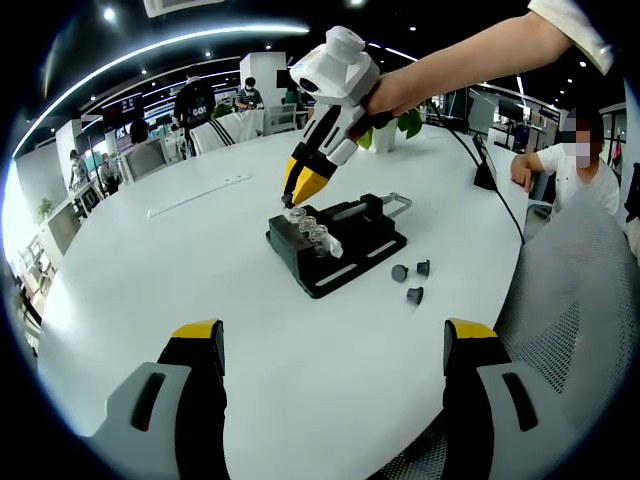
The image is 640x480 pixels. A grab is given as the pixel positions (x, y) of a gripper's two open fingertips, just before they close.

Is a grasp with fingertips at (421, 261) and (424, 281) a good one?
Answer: Yes

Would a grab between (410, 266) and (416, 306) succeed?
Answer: No

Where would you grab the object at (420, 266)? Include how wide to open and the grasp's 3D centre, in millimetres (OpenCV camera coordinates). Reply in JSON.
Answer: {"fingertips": [[421, 260], [424, 282]], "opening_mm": 36, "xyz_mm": [111, 45, 228]}

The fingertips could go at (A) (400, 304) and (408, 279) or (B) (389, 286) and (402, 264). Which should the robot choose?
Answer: B

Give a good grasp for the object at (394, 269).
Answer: [[383, 271], [413, 282]]

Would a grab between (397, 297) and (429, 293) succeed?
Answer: Yes

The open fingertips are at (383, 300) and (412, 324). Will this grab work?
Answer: No

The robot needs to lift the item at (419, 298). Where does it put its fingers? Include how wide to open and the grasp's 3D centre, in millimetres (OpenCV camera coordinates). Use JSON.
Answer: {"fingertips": [[411, 285], [417, 311]], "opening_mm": 34, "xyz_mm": [88, 68, 197]}

